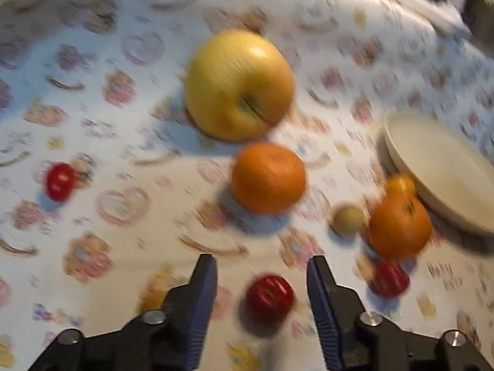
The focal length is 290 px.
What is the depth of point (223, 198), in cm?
20.0
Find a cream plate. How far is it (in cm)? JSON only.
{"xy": [450, 174], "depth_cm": 29.2}
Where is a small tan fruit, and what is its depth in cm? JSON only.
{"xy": [348, 220], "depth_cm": 18.8}
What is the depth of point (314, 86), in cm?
29.2
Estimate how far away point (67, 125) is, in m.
0.216
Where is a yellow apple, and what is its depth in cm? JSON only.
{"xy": [239, 85], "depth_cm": 19.8}
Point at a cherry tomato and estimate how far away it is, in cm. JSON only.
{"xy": [61, 181], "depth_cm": 15.6}
